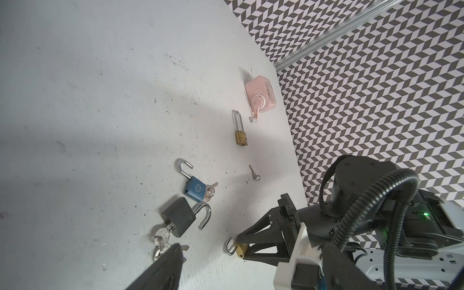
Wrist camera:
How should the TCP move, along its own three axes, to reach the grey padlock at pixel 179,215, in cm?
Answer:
8 cm to the left / 5 cm down / 8 cm forward.
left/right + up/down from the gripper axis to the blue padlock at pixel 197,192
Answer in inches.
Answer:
3 in to the left / 2 in down.
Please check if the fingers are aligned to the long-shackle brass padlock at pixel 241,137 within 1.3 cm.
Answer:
Nope.
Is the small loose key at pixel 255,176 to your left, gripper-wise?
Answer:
Nope.
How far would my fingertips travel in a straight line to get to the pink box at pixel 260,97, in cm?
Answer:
38 cm.
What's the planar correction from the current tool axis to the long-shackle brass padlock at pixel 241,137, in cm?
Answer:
1 cm to the left / 3 cm down.
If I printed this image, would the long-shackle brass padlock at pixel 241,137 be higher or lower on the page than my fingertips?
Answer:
Higher.
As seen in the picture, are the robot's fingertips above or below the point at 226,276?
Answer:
Above.
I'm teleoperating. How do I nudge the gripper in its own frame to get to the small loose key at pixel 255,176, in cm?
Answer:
2 cm to the right / 11 cm down / 26 cm forward.
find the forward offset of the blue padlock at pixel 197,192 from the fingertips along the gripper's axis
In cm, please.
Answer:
11 cm.
